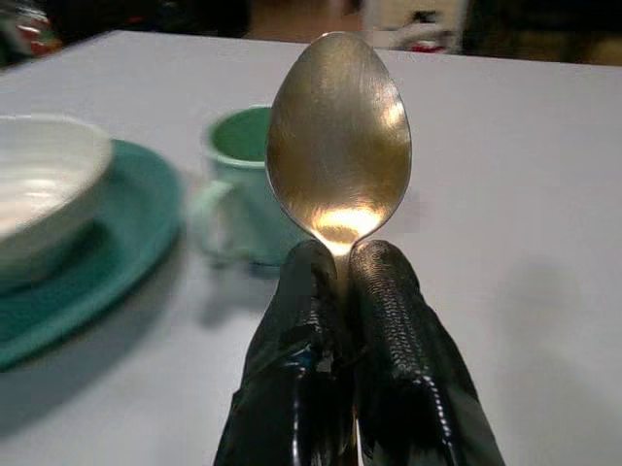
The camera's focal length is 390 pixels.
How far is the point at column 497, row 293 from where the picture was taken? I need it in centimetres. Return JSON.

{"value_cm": 24.4}

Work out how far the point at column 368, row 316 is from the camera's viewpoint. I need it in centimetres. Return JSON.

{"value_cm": 7.1}

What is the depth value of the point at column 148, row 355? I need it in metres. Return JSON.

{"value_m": 0.212}

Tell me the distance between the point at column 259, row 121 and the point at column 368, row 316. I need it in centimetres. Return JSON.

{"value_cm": 22.8}

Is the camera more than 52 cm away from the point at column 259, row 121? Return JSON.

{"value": false}

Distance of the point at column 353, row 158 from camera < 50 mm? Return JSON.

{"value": false}

